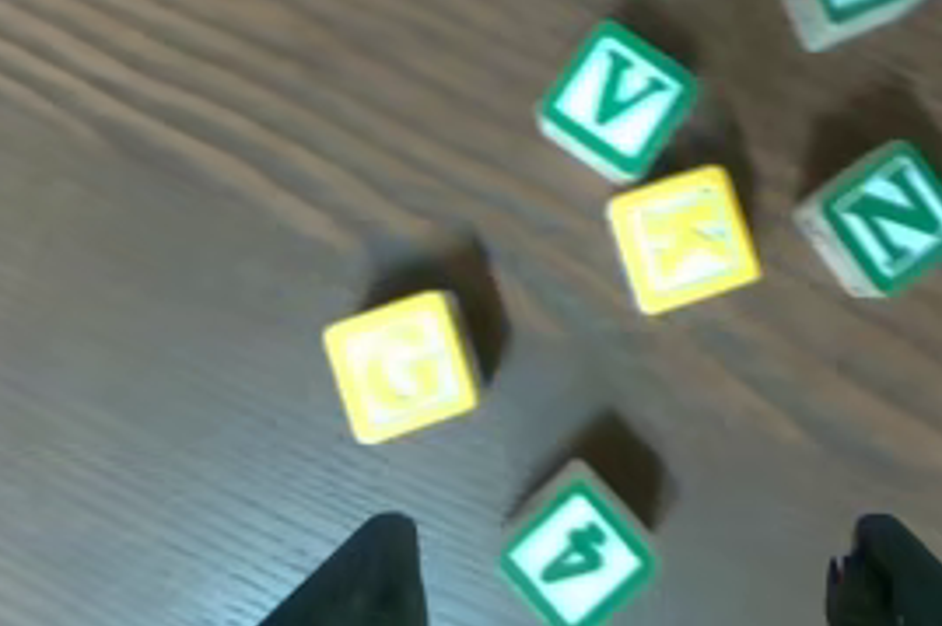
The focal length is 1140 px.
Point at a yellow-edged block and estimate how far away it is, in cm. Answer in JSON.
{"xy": [677, 218], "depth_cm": 28.2}
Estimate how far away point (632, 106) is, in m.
0.28
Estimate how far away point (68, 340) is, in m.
0.30
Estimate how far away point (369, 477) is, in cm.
30.2
